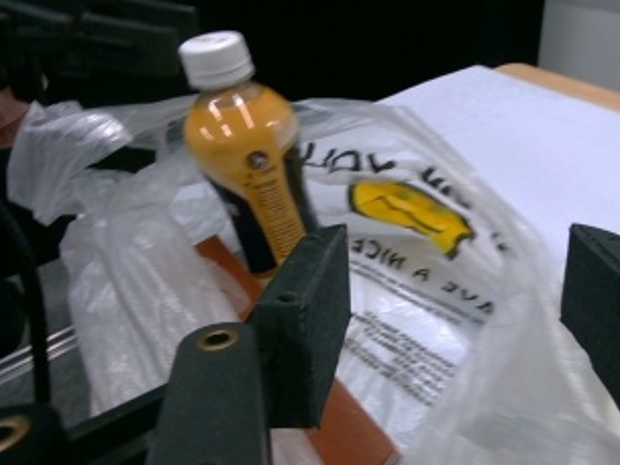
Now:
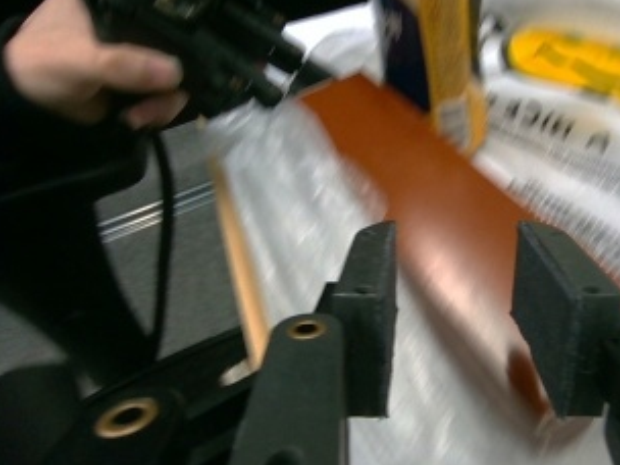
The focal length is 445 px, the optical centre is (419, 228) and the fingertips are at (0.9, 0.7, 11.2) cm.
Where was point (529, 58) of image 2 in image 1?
[369, 204]
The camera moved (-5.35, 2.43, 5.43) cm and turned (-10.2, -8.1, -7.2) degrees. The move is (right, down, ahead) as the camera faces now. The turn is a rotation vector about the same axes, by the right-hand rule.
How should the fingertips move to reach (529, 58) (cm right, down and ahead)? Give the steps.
In image 1: (369, 204)
Lens distortion: small
Corrected for the turn = (369, 204) rotated by (10.2, 8.1, 7.2) degrees = (440, 121)
Shift in x = 440 - 529 = -89 px
Pixels from centre = 440 - 419 = 21 px
Depth = (focal length * move right - pixels from centre * move ahead) / shift = (445 * (-5.35) - 21 * 5.43) / (-89) = (-2380.75 - 114.03) / (-89) = -2494.78 / (-89) = 28.0 cm
Right of the camera = (x - centre x) * depth / focal length = (529 - 419) * 28.0 / 445 = 6.9 cm
Down from the camera = (y - centre y) * depth / focal length = (58 - 228) * 28.0 / 445 = -10.7 cm
Offset = (right, down, depth) - fingertips = (6.9, -10.7, 28.0) - (0.9, 0.7, 11.2) = (6.0, -11.4, 16.8) cm
If I closed now, would that point be between the fingertips? no
